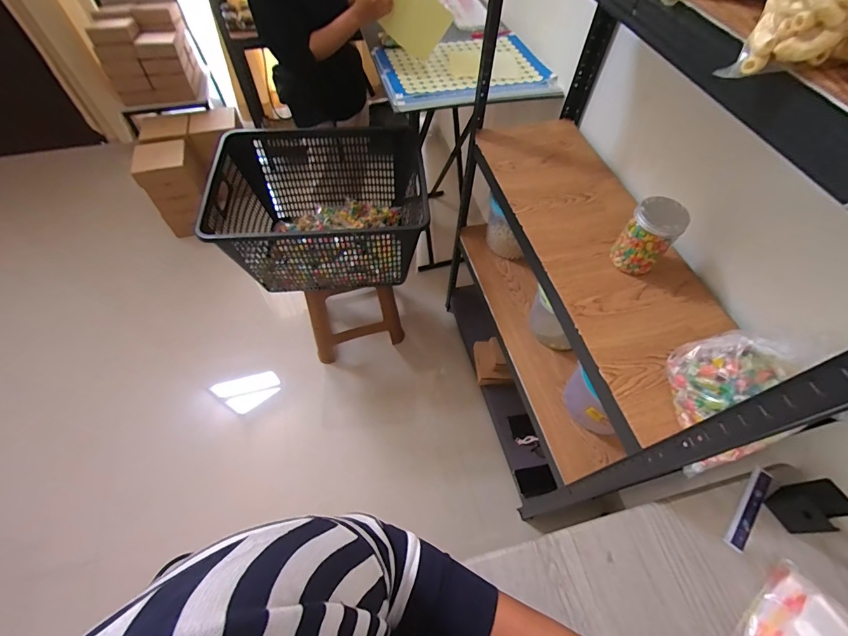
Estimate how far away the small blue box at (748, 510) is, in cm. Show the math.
Opposite edges: (765, 470), (732, 548)
True span: about 14.1 cm
Span in the image = sqrt((765 - 732)^2 + (548 - 470)^2) = 85 px
Focal length: about 380 px
Distance = focal length * true span / span in the image = 380 * 14.1 / 85 = 63.0 cm
